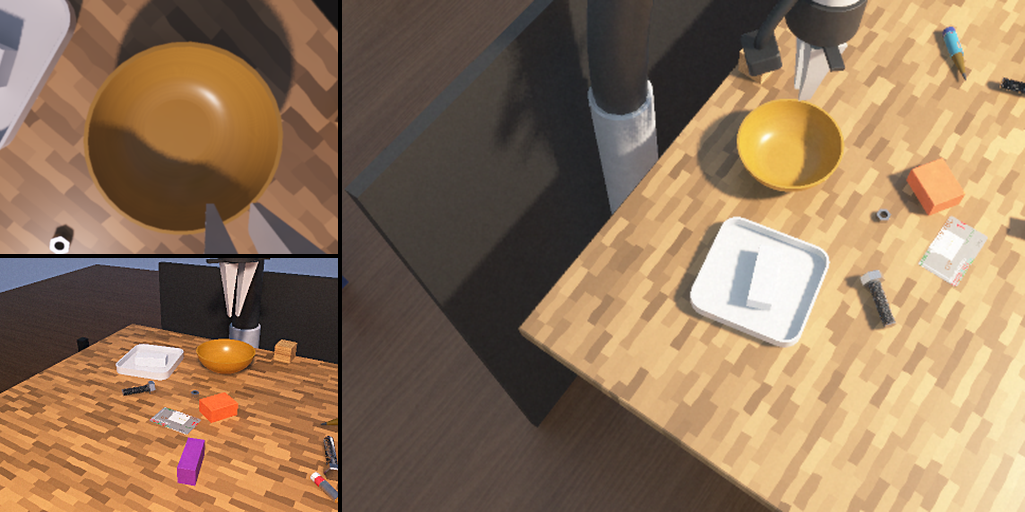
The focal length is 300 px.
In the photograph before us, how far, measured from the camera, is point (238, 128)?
0.800ft

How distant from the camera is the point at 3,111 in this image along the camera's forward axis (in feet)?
0.786

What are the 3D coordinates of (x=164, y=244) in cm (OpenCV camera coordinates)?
(-0.4, 10.9, 27.6)

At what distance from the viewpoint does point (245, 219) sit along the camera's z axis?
0.904 feet

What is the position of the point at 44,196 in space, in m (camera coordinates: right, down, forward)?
(-0.111, 0.061, 0.260)

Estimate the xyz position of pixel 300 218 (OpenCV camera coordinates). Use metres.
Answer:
(0.120, 0.083, 0.278)

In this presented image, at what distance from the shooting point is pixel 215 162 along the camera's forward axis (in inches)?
10.01

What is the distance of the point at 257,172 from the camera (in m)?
0.229

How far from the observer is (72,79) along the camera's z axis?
0.241 m

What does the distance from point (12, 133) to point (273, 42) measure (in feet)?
0.725

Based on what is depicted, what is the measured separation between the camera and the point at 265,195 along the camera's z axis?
0.891 ft

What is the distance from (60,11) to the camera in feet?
0.744

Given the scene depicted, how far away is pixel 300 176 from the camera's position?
270mm
